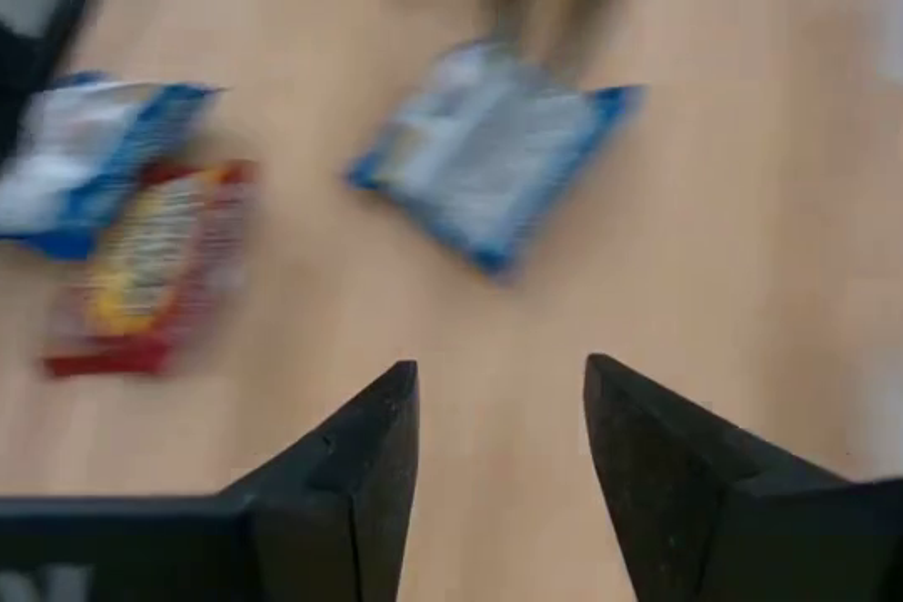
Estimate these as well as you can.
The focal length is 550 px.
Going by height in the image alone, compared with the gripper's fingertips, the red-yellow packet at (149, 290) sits higher.
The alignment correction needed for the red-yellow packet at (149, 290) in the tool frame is 15.2 centimetres left and 3.1 centimetres down.
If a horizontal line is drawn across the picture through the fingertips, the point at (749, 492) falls below it.
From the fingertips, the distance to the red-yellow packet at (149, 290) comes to 21.6 centimetres.
